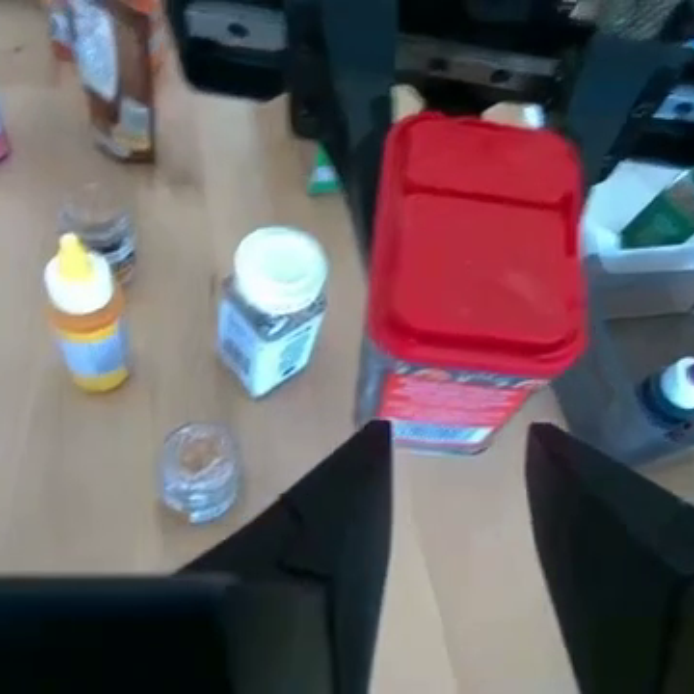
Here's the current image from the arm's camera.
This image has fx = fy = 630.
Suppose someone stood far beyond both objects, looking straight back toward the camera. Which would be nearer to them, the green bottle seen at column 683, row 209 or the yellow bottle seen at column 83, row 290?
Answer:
the green bottle
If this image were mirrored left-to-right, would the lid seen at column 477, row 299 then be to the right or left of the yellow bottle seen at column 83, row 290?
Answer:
left
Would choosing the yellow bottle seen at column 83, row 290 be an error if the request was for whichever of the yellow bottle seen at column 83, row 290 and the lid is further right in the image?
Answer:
yes
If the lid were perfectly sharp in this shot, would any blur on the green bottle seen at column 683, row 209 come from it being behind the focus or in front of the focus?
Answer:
behind the focus
